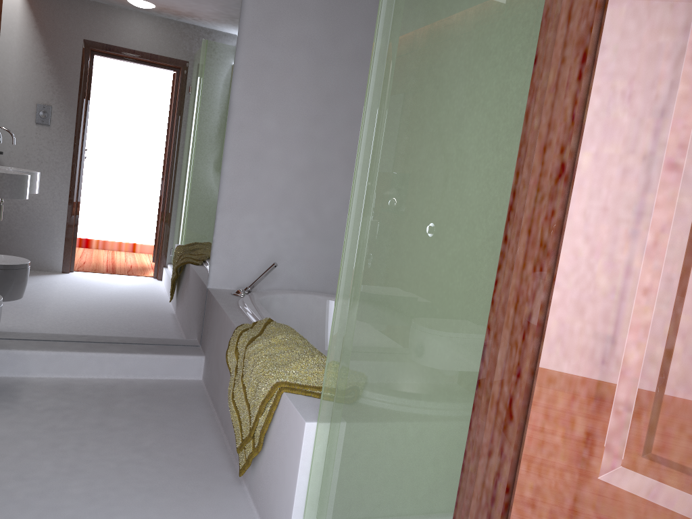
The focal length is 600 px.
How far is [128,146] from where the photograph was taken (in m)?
2.96

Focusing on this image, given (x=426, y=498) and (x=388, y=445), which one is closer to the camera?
(x=426, y=498)

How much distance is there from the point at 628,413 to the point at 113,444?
2116 millimetres

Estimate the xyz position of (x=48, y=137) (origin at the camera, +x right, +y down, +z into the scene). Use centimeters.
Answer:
(-140, -58, 283)

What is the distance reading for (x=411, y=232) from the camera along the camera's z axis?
129 cm

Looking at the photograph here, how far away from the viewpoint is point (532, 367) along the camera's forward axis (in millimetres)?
713

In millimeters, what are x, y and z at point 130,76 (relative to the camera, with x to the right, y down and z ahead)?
(-1047, -892, 2915)

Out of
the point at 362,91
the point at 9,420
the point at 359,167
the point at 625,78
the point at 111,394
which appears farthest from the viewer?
the point at 362,91

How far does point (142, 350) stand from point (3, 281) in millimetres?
723

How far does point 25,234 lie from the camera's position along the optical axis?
2.86 m

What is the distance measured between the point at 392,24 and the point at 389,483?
3.53 ft

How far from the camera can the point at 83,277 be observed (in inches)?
117

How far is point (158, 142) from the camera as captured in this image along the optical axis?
9.87 feet

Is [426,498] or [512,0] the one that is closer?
[512,0]

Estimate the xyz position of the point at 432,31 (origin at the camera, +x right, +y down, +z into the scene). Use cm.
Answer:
(18, -49, 129)

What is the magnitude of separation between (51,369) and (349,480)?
198 cm

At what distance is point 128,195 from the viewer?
2998mm

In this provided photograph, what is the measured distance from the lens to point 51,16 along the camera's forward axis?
2754 mm

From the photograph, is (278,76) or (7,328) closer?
(7,328)

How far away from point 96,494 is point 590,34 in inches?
76.5

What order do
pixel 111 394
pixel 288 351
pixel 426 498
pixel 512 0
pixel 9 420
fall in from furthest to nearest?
pixel 111 394, pixel 9 420, pixel 288 351, pixel 426 498, pixel 512 0

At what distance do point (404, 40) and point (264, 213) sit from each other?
1985 mm

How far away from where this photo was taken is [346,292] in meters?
1.57
